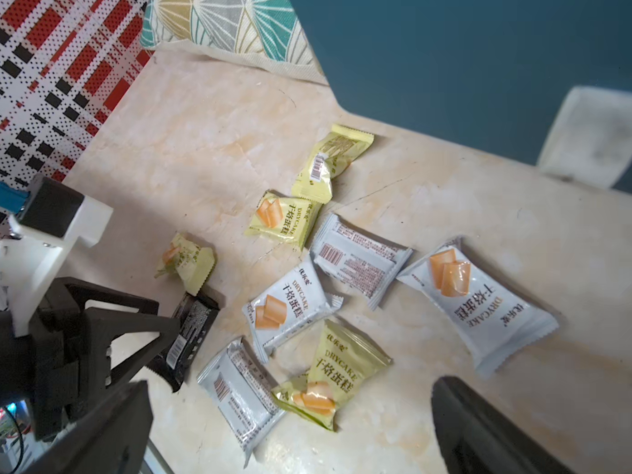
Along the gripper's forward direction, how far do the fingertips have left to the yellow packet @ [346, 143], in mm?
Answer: 234 mm ahead.
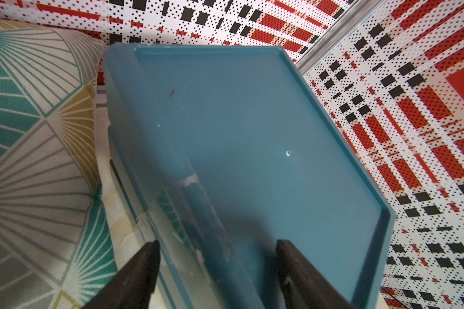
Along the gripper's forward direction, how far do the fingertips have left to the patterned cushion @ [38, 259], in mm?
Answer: 11 mm ahead.
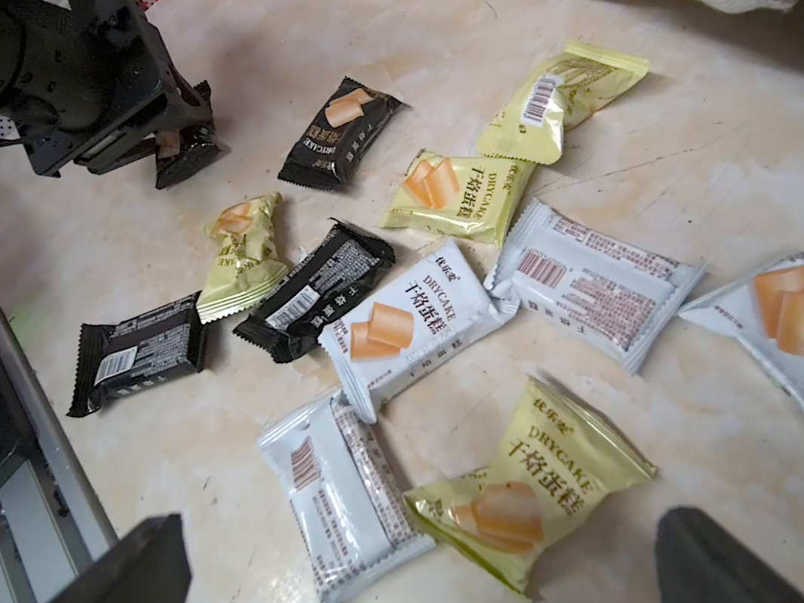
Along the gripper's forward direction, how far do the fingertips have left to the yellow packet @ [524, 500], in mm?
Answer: 57 mm ahead.
